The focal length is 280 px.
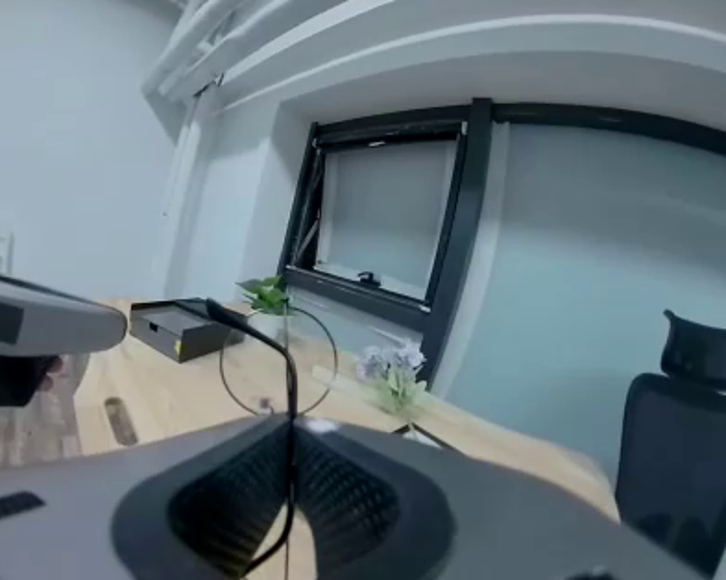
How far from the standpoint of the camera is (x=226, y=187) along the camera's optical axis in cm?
144.2

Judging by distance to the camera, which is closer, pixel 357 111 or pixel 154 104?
pixel 357 111

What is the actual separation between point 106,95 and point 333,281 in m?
2.007

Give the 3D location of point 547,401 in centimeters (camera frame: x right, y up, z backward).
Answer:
(68.7, -40.2, -93.4)

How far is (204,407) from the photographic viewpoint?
0.406m

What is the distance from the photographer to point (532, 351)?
977 mm

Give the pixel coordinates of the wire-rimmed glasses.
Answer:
(274,362)

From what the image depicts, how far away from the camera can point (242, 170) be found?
1363mm

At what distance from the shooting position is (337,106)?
124.0cm

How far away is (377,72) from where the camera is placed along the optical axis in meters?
0.942

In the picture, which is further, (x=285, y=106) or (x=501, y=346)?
(x=285, y=106)

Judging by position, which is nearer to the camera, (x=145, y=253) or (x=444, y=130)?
(x=444, y=130)

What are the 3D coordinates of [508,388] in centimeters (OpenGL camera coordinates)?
(56.2, -37.0, -101.2)

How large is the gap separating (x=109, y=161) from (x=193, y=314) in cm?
166.8

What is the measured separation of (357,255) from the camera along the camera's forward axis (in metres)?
1.490

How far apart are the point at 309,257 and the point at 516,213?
1085 millimetres

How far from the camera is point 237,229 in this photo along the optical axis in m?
1.345

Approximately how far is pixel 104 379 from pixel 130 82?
216.1 cm
